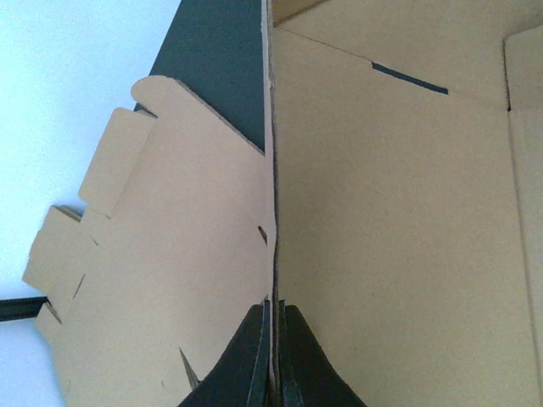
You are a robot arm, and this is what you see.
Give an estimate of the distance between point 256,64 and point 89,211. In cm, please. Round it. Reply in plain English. The distance separating point 256,64 and point 89,211 is roughly 38 cm.
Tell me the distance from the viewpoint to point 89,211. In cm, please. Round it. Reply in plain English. From the lens, point 89,211 is about 55 cm away.
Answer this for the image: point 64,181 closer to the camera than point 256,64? No.
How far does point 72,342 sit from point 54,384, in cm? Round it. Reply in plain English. distance from point 54,384 to point 72,342 is roughly 9 cm
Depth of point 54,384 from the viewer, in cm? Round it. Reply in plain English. Along the camera's viewing axis, point 54,384 is 58 cm out.
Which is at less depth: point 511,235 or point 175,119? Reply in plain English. Between point 511,235 and point 175,119, the lens is nearest to point 511,235.
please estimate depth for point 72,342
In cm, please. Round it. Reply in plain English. Point 72,342 is at a depth of 57 cm.
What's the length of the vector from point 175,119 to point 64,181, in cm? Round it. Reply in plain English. The estimated distance from point 64,181 to point 175,119 is 27 cm.
